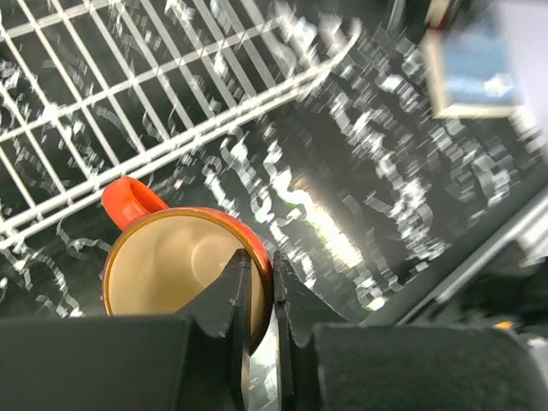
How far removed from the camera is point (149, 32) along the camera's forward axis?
406 millimetres

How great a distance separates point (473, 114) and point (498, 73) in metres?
0.08

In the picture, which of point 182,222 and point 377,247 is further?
point 377,247

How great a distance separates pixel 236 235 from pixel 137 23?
0.37 m

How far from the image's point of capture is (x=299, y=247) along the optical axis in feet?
1.39

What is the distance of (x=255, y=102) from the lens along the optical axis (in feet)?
1.23

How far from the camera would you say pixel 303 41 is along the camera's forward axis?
46.5 cm

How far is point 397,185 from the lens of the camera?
18.85 inches

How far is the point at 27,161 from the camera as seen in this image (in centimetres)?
35.0

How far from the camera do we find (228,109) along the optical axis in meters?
0.42

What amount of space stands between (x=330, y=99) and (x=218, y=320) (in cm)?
43.0

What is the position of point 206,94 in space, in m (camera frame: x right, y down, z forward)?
(-0.079, -0.128, 0.415)

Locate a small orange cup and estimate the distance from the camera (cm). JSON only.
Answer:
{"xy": [173, 264], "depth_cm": 14.3}

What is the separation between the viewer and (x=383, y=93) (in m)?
0.49

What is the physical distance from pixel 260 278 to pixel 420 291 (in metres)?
0.40

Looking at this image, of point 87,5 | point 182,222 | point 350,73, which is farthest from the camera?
point 350,73

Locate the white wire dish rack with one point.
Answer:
[160,98]

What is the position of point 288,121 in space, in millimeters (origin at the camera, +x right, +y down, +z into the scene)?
(18, -103, 443)

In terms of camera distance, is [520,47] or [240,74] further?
[520,47]
